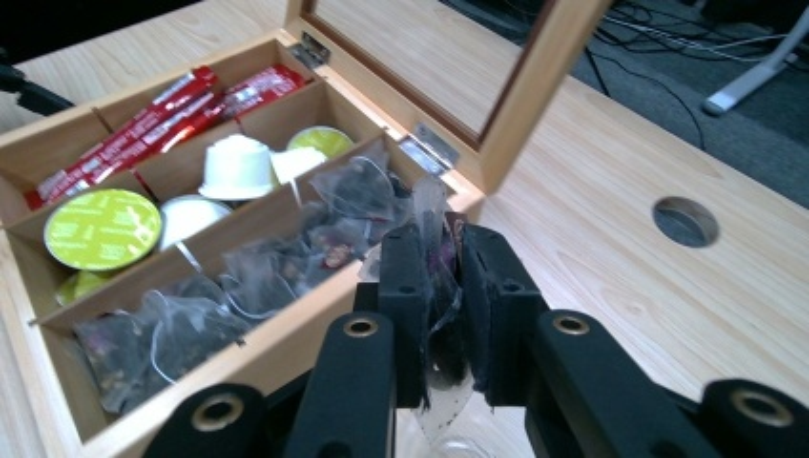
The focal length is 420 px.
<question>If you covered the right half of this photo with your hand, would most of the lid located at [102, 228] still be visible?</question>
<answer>yes</answer>
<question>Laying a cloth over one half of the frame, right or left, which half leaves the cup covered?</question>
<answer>left</answer>
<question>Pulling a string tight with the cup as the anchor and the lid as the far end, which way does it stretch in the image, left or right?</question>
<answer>left</answer>
